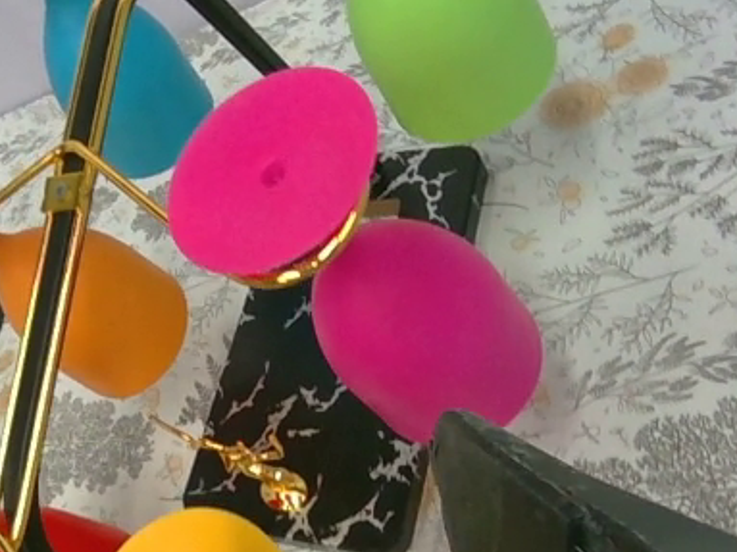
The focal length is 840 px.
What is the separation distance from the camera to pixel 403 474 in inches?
17.66

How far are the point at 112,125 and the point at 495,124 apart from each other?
20.8cm

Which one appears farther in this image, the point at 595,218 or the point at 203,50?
the point at 203,50

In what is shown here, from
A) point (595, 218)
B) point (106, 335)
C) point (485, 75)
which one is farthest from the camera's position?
point (595, 218)

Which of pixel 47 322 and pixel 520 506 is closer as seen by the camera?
pixel 520 506

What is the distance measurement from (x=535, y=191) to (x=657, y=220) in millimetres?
72

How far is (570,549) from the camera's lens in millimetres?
100

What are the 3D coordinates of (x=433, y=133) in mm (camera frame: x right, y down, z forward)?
(28, -67, 413)

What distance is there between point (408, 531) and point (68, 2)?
13.07 inches

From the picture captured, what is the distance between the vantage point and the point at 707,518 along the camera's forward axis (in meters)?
0.407

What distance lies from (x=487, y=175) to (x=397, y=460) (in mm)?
196

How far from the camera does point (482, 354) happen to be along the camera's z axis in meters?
0.337

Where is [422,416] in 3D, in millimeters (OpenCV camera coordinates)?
(21, 58, 353)

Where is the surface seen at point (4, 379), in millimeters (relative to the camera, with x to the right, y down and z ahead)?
(-291, 83, 627)

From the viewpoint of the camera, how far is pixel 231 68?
0.722 metres

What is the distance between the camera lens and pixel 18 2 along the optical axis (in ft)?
2.398

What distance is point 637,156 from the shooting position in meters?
0.524

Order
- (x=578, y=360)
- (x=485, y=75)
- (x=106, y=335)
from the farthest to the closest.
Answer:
1. (x=578, y=360)
2. (x=106, y=335)
3. (x=485, y=75)

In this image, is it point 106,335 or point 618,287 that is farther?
point 618,287

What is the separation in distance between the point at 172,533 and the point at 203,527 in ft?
0.035

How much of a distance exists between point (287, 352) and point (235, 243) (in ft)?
0.869

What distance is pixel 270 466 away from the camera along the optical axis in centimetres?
43.4

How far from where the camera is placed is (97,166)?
0.991ft
